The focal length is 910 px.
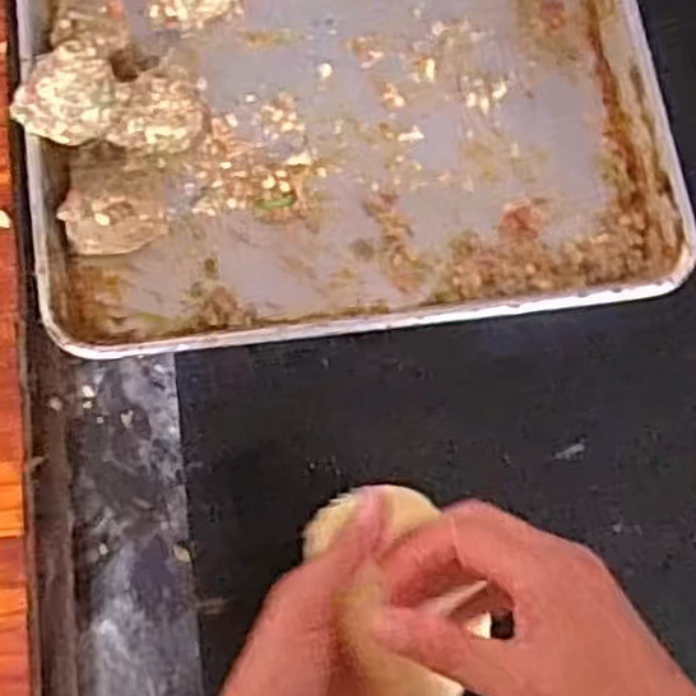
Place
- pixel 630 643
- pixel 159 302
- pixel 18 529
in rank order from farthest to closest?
1. pixel 159 302
2. pixel 18 529
3. pixel 630 643

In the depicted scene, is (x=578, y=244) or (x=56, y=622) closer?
(x=56, y=622)

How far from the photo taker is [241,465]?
603 millimetres

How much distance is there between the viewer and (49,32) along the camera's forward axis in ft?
1.846

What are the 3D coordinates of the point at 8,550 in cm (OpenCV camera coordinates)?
(-19.5, 11.5, 51.9)

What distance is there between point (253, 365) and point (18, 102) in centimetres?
22.6

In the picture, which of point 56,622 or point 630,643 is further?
point 56,622

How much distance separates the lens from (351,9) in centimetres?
62.9

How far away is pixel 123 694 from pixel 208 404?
18.0 cm

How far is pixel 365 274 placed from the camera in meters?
0.598

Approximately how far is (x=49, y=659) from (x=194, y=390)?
0.179 meters

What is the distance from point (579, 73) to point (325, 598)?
408 mm

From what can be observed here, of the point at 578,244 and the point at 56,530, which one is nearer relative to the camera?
the point at 56,530

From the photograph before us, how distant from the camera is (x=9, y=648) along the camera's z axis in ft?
1.685

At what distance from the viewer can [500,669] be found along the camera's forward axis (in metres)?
0.386

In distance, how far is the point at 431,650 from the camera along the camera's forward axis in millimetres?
391

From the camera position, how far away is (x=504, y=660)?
0.387 metres

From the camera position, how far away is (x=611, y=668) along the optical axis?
0.380 meters

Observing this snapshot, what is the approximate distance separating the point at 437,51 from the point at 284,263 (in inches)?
7.46

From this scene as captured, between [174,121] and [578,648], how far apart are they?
36.9 centimetres

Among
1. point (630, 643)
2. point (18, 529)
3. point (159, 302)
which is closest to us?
point (630, 643)

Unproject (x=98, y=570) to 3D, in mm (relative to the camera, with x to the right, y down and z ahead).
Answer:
(-157, 138, 577)

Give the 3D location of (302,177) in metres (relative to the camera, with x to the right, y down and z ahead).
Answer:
(-0.030, -0.114, 0.601)
